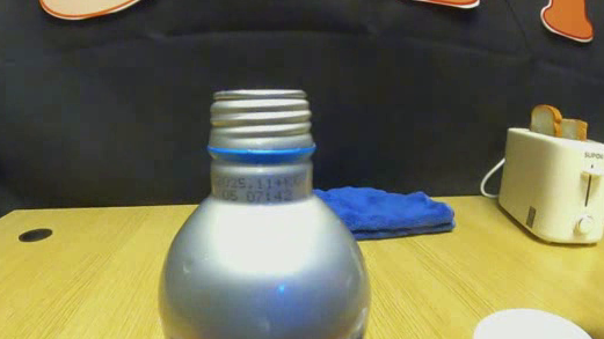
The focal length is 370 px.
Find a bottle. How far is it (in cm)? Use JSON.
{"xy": [263, 310], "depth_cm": 9.0}
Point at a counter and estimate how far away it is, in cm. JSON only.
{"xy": [11, 321], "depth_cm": 30.7}
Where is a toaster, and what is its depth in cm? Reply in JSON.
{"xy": [555, 183], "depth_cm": 44.7}
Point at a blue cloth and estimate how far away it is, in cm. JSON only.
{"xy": [386, 211], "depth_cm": 55.8}
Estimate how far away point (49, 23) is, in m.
0.518
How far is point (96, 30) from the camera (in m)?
0.530
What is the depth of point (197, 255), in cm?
9.9
